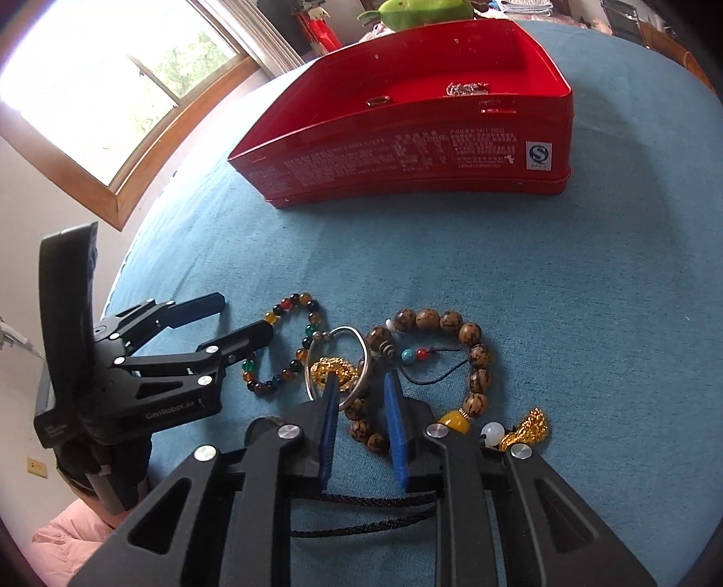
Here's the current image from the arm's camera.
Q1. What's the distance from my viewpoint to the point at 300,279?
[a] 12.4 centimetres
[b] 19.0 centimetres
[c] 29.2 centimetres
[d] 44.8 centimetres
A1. [b] 19.0 centimetres

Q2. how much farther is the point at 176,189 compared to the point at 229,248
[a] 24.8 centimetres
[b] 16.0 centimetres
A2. [a] 24.8 centimetres

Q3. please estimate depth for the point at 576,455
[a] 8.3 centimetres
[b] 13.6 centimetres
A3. [a] 8.3 centimetres

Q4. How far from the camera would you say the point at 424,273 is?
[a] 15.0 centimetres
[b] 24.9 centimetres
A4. [a] 15.0 centimetres

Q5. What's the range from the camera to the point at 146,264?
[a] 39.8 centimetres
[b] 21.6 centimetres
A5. [a] 39.8 centimetres

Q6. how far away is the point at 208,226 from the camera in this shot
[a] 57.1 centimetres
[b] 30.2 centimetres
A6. [b] 30.2 centimetres

